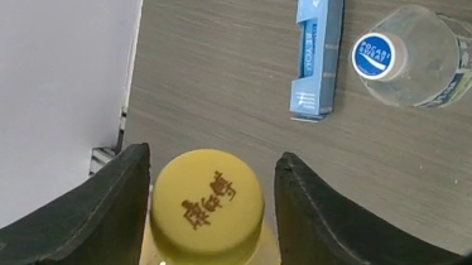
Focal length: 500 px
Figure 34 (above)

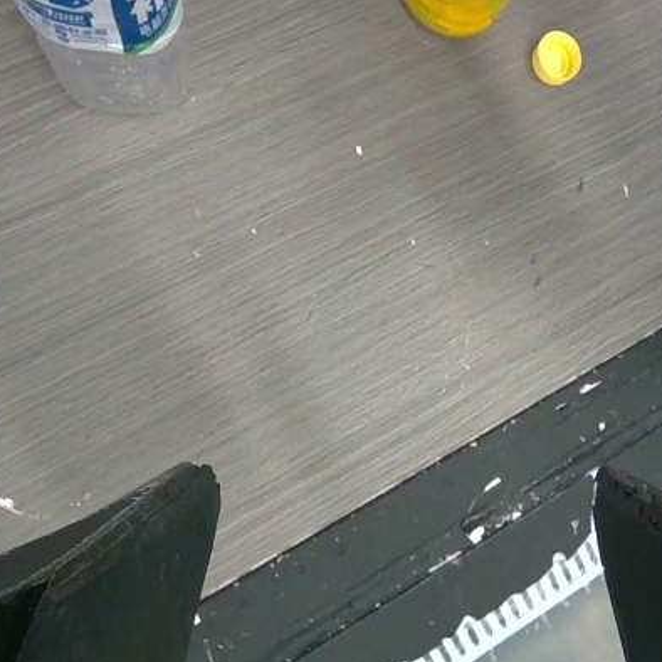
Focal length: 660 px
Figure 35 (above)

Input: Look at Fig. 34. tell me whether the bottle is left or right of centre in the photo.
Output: Right
